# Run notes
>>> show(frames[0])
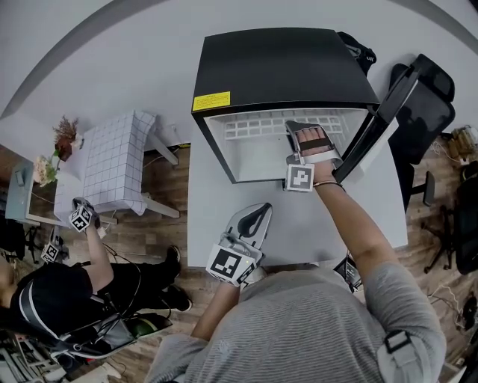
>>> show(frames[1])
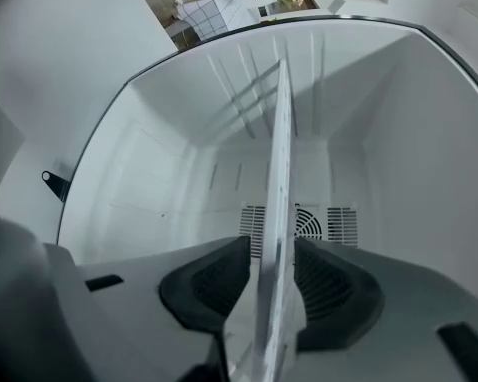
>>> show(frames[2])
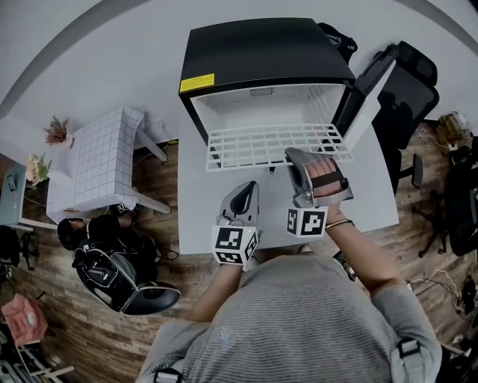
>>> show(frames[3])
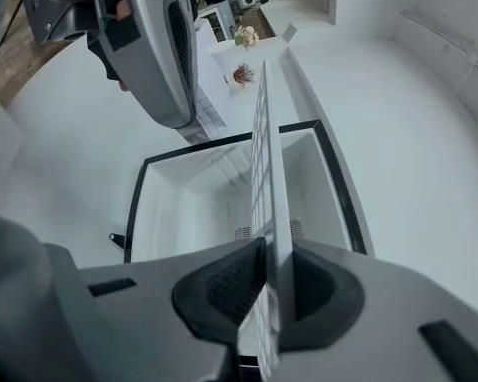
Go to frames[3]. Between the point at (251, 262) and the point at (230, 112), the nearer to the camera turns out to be the point at (251, 262).
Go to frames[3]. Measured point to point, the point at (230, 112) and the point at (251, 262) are 136 centimetres apart.
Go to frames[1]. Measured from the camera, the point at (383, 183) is 16 centimetres away.
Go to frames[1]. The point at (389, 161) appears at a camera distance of 15 centimetres.
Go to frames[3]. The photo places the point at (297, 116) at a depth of 104 centimetres.
